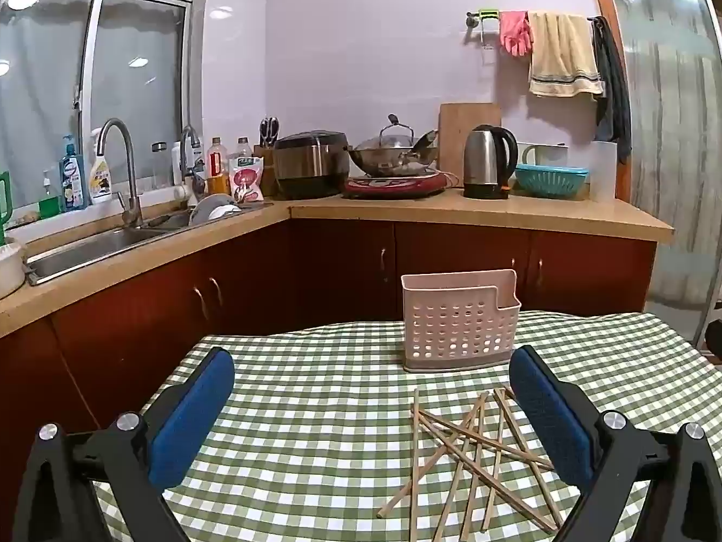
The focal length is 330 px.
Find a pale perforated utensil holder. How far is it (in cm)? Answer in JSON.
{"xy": [461, 317], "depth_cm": 47.4}
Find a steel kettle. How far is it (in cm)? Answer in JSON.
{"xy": [491, 148], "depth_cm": 94.4}
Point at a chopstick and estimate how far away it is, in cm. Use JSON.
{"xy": [386, 509], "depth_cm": 26.8}
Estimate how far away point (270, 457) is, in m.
0.340
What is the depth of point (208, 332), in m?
0.754
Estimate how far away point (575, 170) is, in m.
0.907
